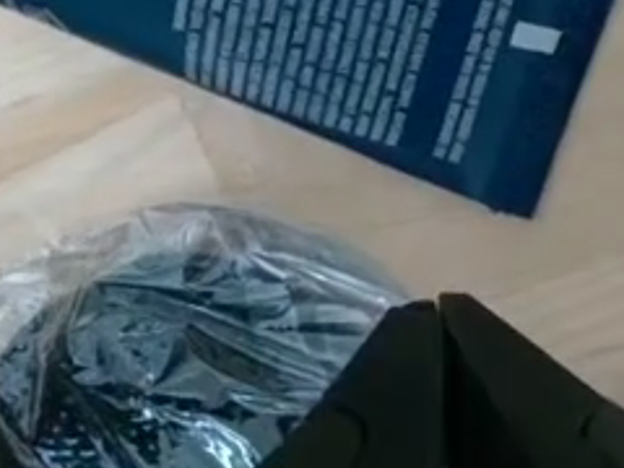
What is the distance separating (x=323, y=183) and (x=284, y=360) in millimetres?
28

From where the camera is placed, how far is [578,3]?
0.10 metres

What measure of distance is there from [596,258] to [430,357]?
0.04 meters

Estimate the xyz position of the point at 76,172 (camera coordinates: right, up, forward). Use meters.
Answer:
(-0.040, 0.011, 0.146)

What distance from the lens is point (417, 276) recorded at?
0.13 m

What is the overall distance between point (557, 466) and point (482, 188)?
0.176ft

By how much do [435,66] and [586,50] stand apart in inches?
0.75

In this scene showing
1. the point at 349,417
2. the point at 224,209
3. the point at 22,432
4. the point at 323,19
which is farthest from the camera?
the point at 22,432

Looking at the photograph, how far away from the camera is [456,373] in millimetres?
87

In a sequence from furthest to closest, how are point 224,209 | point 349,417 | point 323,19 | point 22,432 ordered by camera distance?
point 22,432 → point 224,209 → point 323,19 → point 349,417

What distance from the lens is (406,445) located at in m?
0.07

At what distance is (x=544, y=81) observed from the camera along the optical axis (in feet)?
0.34

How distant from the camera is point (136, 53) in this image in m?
0.11

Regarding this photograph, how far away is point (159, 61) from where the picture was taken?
113 millimetres

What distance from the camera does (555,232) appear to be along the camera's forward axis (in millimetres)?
116

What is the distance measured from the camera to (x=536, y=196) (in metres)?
0.11

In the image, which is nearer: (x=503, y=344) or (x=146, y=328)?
(x=503, y=344)

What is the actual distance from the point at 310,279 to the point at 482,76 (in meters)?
0.04

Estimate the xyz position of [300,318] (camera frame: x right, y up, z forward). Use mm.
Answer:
(-2, -13, 131)

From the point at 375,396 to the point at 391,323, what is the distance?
19 millimetres

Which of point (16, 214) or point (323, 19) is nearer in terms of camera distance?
point (323, 19)

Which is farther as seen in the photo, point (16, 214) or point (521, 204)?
point (16, 214)

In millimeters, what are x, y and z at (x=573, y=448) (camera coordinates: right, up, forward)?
(21, -17, 67)
